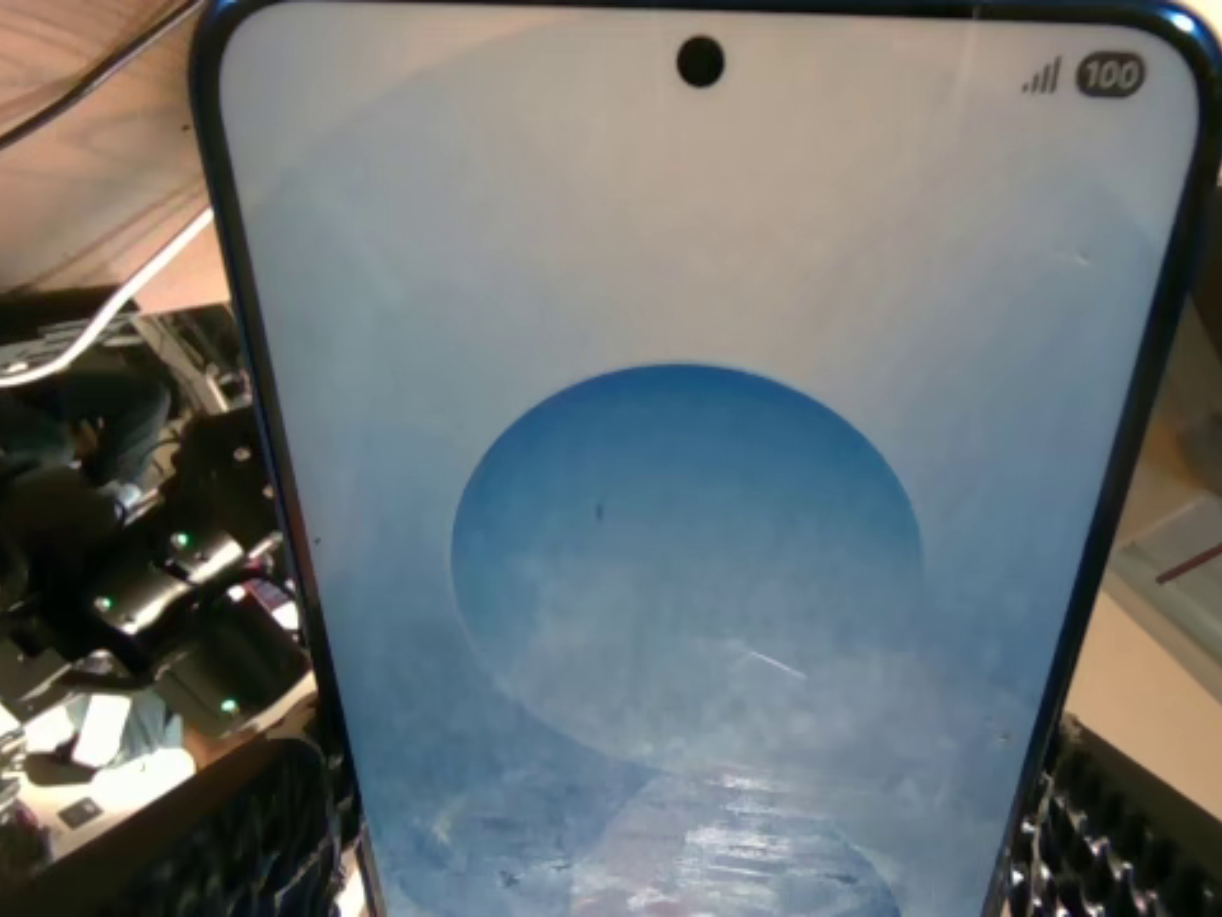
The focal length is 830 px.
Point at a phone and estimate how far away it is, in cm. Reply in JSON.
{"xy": [706, 276], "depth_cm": 7.4}
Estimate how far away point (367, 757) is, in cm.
9.7
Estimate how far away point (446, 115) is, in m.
0.070
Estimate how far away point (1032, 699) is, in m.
0.090
